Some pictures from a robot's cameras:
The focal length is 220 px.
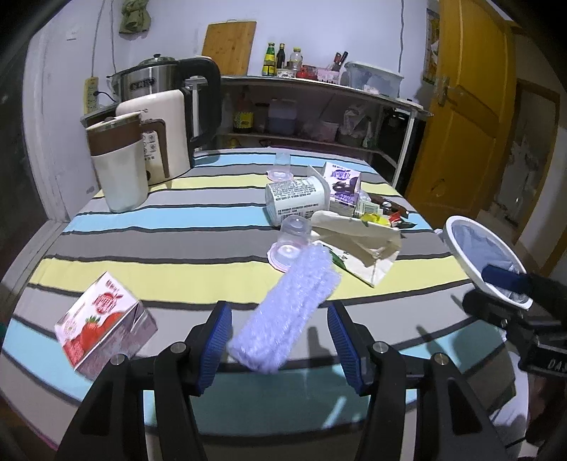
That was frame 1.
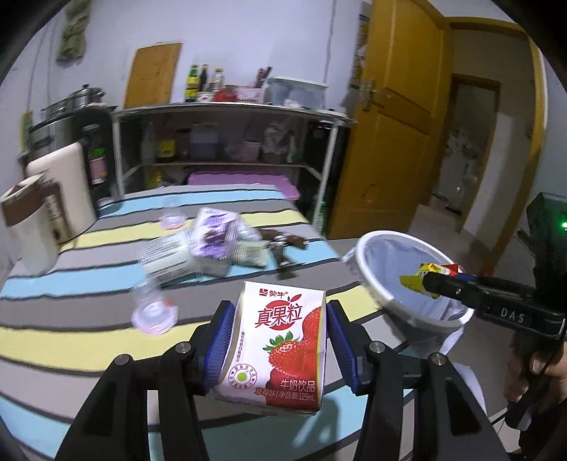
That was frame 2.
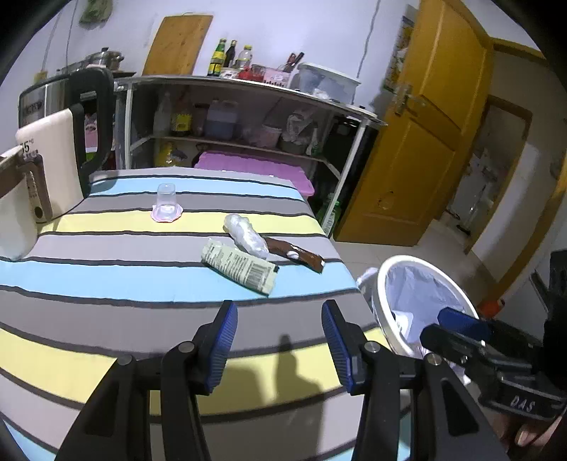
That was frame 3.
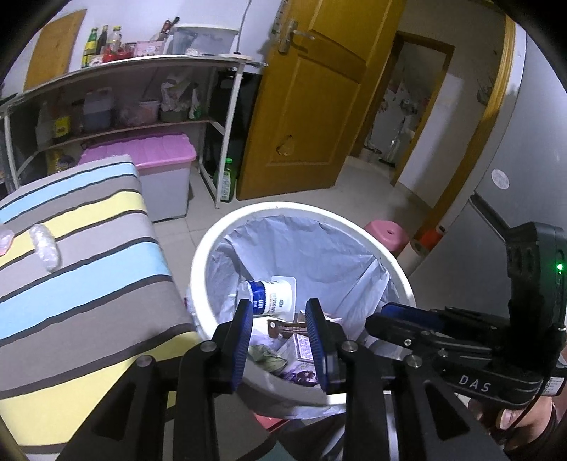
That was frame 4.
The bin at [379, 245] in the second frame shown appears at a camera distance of 40.4 centimeters.
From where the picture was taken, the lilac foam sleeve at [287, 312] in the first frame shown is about 13.4 centimeters away.
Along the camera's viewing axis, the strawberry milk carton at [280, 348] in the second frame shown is 9.5 centimeters out.
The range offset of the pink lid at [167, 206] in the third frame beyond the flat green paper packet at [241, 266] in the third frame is 4.7 centimeters.
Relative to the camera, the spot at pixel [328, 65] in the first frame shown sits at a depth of 93.2 centimeters.
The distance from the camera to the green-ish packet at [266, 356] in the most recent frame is 21.1 centimeters.
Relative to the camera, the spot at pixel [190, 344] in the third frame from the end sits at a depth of 7.6 centimeters.
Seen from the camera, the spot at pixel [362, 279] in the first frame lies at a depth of 19.8 centimeters.
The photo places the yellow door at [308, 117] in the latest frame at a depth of 101.0 centimeters.
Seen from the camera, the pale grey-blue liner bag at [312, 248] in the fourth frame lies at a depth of 31.6 centimeters.
